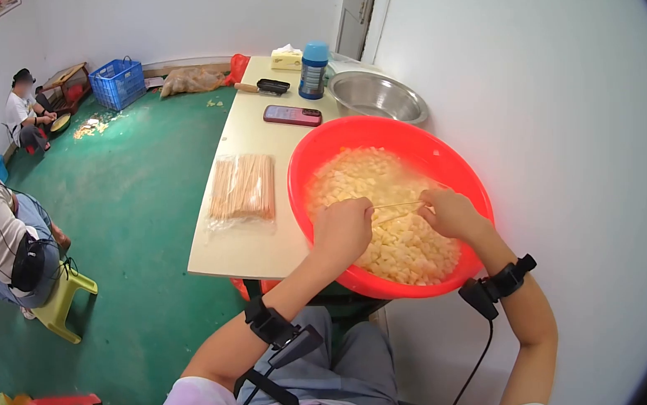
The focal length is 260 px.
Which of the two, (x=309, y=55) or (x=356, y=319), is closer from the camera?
(x=309, y=55)

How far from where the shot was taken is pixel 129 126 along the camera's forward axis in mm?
1709

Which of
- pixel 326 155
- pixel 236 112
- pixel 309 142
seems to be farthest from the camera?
pixel 236 112

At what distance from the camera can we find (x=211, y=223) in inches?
17.72

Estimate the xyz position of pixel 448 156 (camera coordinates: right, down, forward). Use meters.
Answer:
(0.289, -0.101, 0.528)

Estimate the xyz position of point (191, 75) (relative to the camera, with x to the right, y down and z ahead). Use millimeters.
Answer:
(-1263, -1209, 1984)

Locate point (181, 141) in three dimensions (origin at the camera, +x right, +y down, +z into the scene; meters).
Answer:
(-1.079, -0.450, 1.685)

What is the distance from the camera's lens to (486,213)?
431 millimetres

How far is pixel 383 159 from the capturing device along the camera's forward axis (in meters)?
0.559

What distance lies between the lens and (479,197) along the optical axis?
464 mm

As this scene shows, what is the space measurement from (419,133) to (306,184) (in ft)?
0.962

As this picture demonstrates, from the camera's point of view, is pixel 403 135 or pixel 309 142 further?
pixel 403 135

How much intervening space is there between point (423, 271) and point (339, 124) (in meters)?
0.325

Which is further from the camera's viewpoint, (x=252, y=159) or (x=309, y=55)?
(x=309, y=55)

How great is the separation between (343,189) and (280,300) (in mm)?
264

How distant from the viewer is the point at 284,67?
927mm

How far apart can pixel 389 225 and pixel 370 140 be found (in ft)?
0.774

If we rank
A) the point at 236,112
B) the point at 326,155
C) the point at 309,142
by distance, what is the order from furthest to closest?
the point at 236,112 > the point at 326,155 > the point at 309,142

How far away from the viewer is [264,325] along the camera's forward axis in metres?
0.253

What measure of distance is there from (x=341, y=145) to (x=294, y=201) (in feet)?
0.765

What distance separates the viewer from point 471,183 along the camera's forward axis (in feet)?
1.600

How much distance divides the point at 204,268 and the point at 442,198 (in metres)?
0.401

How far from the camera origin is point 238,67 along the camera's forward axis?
2097 millimetres
